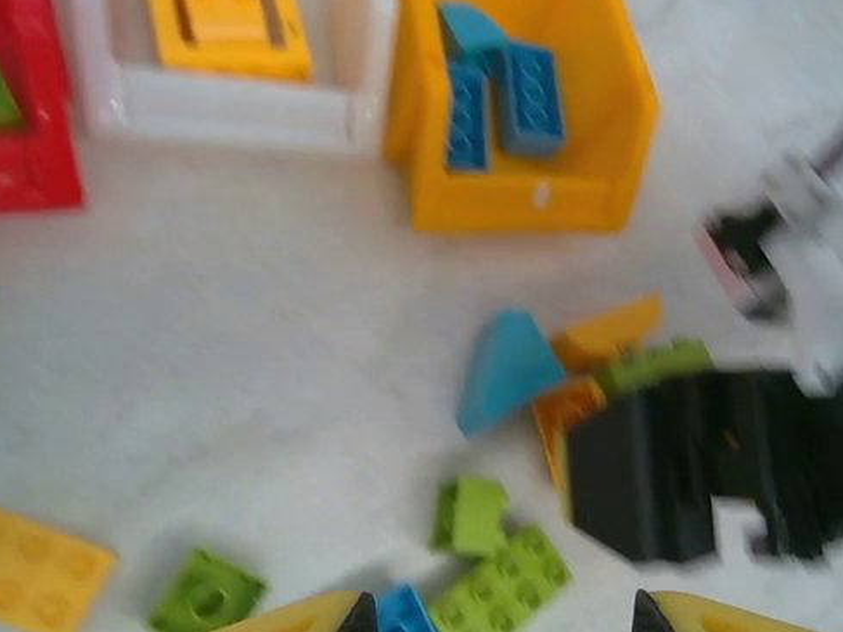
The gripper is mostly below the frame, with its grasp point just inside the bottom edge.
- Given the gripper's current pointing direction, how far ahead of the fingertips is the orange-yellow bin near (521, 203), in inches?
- 10.5 in ahead.
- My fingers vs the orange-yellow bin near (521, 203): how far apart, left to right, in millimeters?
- Roughly 10 mm right for the orange-yellow bin near (521, 203).
